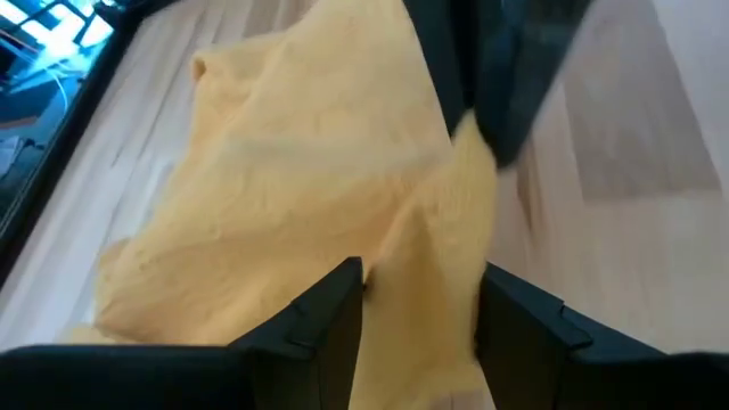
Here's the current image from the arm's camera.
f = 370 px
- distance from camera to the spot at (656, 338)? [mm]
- 126 millimeters.
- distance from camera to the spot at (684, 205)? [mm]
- 139 millimeters.
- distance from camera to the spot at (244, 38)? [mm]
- 357 millimeters.
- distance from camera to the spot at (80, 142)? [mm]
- 421 millimeters.
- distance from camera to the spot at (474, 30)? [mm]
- 94 millimeters.
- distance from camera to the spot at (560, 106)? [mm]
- 180 millimeters.
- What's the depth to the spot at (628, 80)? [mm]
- 171 millimeters.
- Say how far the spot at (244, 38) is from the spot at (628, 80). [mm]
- 323 millimeters.
